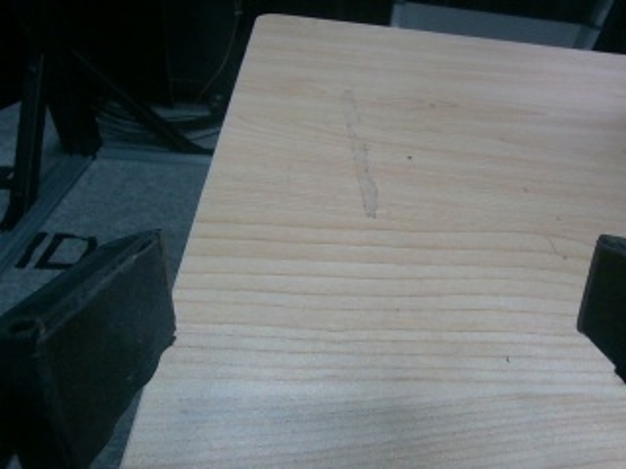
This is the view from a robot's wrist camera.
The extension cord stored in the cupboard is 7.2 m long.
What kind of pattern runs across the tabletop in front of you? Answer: Wood grain lines
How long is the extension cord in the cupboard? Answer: The extension cord is 7.2 m long.
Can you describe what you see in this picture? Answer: A bare, light wooden tabletop with a few faint marks fills most of the view between two dark gripper fingers, with a grey floor and some cables in the dim background on the left.
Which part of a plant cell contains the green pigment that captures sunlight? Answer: The chloroplast contains the green pigment chlorophyll.
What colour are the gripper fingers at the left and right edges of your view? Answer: Black
What is the direct line distance between pixel (90, 321) and the bare table at (429, 196), in centimetres? Digits only. Answer: 18.6
